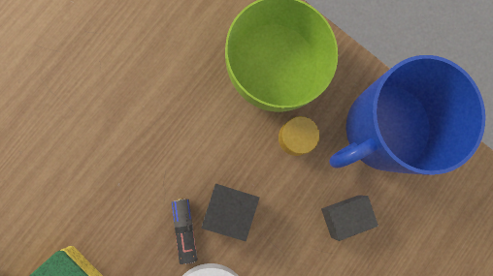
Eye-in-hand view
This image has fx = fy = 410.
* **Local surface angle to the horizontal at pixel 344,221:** 0 deg
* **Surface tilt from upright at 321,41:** 7 deg
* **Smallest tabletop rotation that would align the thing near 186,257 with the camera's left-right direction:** 82 deg
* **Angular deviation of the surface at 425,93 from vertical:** 5 deg
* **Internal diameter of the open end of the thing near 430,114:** 3.2 in
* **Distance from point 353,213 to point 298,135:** 3.1 in
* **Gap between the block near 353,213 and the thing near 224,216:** 2.3 in
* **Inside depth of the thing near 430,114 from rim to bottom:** 2.6 in
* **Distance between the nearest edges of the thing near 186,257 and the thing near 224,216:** 0.3 in
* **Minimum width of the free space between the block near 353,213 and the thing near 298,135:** 1.9 in
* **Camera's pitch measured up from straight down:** 8 deg
